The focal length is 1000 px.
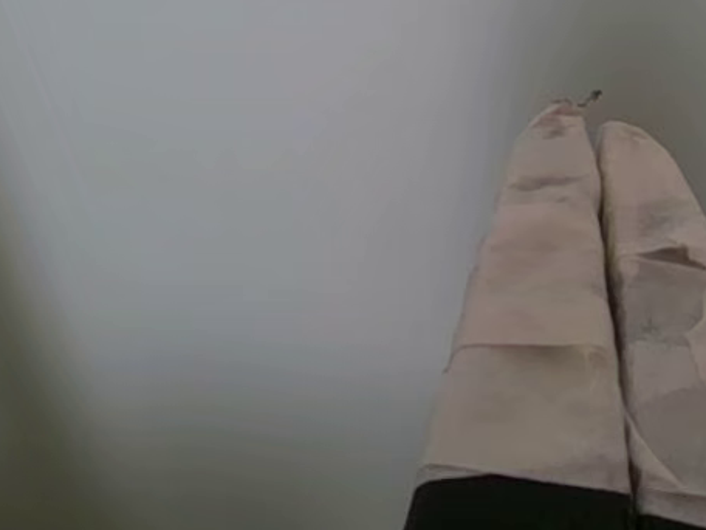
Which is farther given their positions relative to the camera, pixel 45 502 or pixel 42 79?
pixel 45 502

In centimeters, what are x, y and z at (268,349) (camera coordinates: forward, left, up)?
(62.1, 4.9, -5.0)

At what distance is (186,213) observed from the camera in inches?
22.40

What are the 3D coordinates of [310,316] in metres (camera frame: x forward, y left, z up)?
(0.599, 0.023, -0.030)

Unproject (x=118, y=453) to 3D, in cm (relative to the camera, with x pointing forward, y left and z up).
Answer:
(70.5, 15.4, -12.5)

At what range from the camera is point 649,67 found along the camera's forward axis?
461mm

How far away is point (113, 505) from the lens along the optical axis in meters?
0.74

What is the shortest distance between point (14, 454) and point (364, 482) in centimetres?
24.1

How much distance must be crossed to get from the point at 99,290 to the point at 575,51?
317mm

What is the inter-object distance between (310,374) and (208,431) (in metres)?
0.09

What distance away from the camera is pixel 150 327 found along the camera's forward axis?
0.63 metres

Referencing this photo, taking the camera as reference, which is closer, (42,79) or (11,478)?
(42,79)

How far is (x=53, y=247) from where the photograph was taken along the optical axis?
60.4cm

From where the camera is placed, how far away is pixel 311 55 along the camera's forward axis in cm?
49.5

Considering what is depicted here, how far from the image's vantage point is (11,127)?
1.829ft

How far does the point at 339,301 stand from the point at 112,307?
0.459ft

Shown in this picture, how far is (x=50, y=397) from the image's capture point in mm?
684

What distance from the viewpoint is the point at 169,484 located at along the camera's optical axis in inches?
28.21

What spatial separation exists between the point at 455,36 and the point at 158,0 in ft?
0.47

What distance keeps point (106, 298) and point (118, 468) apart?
0.15 meters
